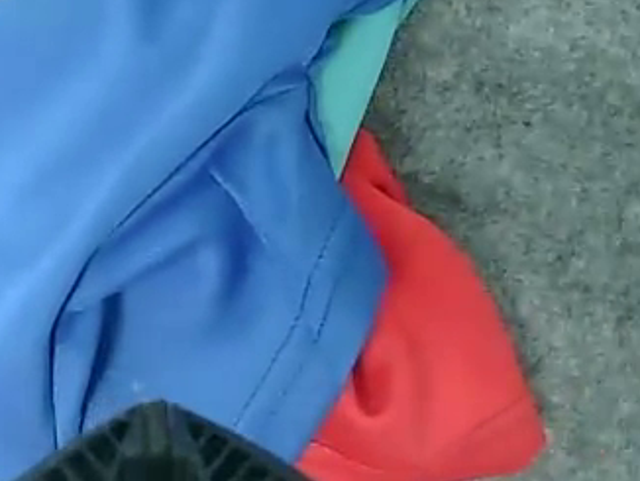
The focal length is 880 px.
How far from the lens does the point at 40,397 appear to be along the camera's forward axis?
200 mm

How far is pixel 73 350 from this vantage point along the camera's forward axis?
0.659ft

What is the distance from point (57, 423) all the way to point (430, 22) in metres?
0.151

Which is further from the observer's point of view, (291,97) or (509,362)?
(509,362)

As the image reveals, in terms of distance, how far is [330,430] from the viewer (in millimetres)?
225

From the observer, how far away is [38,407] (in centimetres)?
20.1

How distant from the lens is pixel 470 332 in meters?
0.232

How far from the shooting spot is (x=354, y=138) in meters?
0.223

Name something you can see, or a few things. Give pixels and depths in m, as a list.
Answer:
- blue shirt (46, 101): 0.208 m

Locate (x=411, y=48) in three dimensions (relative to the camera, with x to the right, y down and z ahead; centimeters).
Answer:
(2.5, -5.4, 25.9)

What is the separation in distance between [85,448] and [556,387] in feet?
0.592

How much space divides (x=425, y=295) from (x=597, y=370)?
0.069 metres

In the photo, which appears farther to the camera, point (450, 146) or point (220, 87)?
point (450, 146)

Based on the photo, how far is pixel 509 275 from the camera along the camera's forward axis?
0.262 metres

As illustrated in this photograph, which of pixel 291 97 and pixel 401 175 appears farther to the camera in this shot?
pixel 401 175

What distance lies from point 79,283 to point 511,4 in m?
0.147

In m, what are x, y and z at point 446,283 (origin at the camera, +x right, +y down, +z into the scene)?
(0.032, 0.011, 0.230)

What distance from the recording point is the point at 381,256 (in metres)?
0.209
